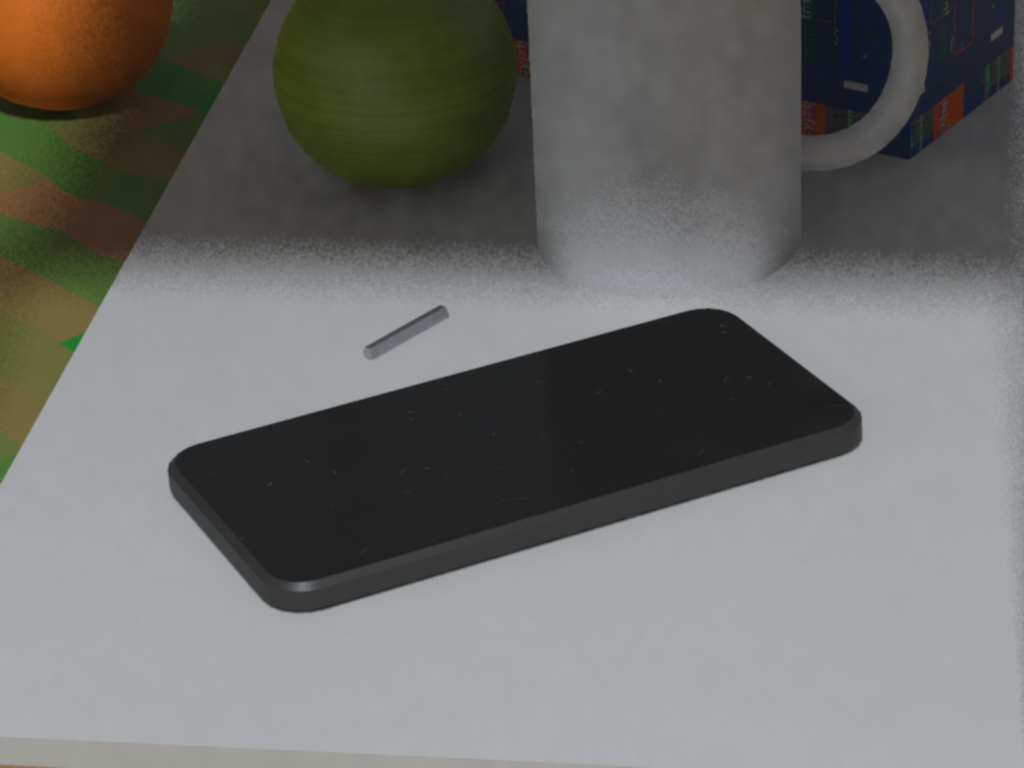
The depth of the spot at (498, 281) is 91 centimeters.
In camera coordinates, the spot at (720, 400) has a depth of 83 centimeters.
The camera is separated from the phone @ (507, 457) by 81 centimeters.
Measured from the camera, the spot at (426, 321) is 89 centimeters away.
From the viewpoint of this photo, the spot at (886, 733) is 71 centimeters away.
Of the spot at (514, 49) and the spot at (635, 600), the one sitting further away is the spot at (514, 49).
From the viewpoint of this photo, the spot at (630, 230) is 89 centimeters away.
